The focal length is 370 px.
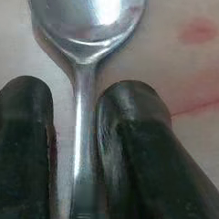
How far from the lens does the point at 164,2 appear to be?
130 millimetres

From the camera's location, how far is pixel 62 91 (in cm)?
11.6

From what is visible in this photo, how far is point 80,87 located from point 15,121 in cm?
4.1

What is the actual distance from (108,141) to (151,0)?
6.5cm

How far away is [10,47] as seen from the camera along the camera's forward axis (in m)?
0.11

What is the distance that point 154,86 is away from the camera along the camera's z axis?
0.382 ft

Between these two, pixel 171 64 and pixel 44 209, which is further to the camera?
pixel 171 64

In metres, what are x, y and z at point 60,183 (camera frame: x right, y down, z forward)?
(-0.014, 0.020, 0.102)

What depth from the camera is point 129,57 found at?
0.400ft

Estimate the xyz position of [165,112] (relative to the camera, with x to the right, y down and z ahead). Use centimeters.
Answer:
(1.3, 0.1, 9.1)

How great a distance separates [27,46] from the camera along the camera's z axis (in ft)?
0.38

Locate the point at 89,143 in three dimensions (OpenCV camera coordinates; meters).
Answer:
(-0.006, 0.009, 0.103)

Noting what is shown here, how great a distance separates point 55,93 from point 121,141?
0.04 metres

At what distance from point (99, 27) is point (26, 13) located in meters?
0.03

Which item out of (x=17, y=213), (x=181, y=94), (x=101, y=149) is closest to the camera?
(x=17, y=213)

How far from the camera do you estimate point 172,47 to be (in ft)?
0.40

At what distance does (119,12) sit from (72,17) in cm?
1.6

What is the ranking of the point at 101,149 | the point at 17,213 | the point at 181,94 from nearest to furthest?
the point at 17,213
the point at 101,149
the point at 181,94

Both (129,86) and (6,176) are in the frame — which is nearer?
(6,176)

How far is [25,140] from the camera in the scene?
0.228ft

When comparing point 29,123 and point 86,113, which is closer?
point 29,123

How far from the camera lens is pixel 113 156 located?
79 millimetres
